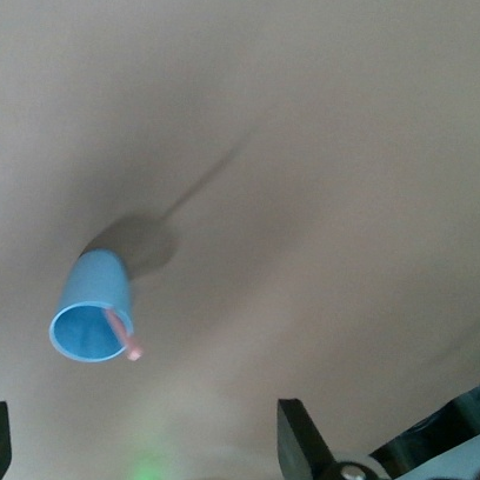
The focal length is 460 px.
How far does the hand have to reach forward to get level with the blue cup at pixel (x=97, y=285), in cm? Roughly 26.9 cm.
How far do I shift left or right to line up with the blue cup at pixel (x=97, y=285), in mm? Roughly 60 mm to the left.
